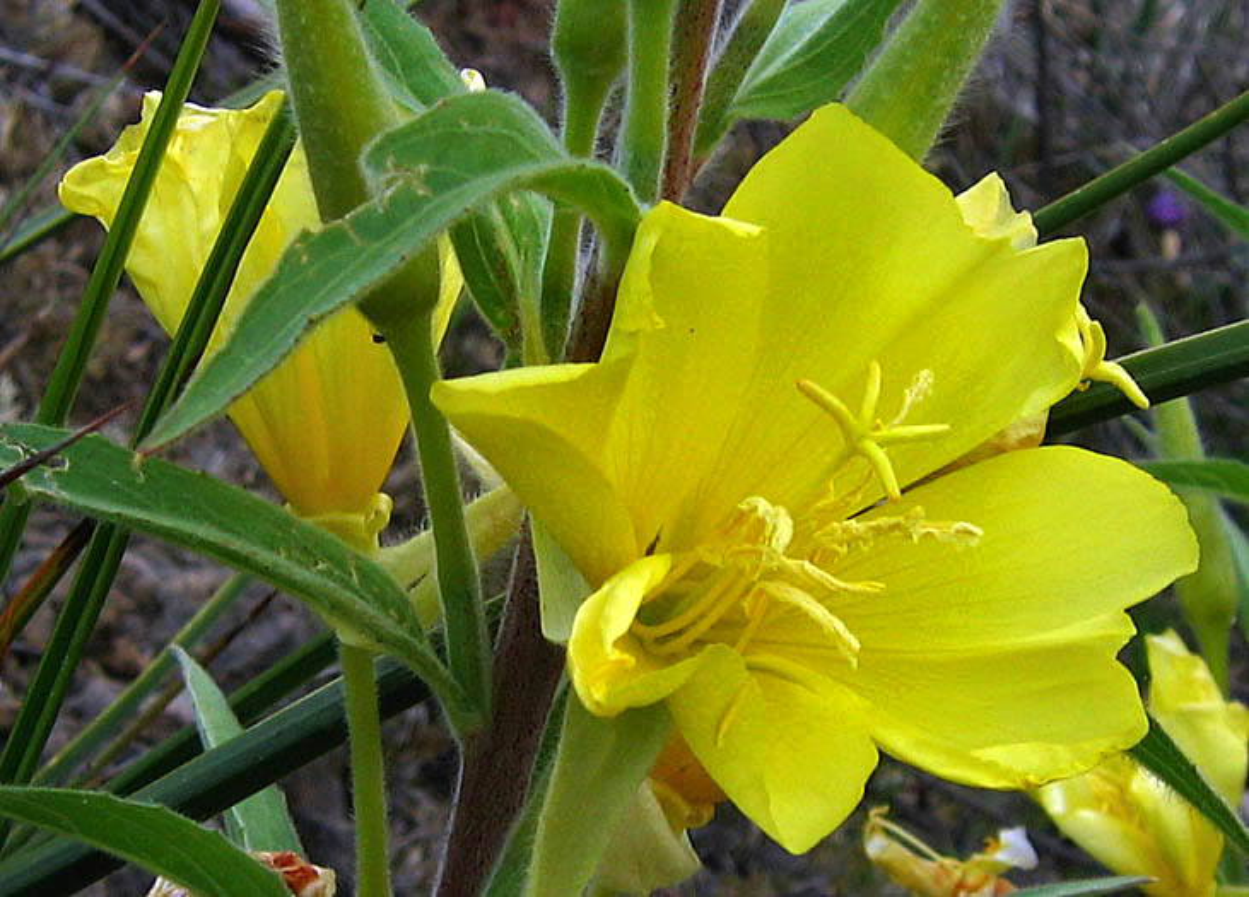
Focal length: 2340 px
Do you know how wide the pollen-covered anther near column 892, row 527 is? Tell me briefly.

Width-wise, the pollen-covered anther near column 892, row 527 comes in at 2 millimeters.

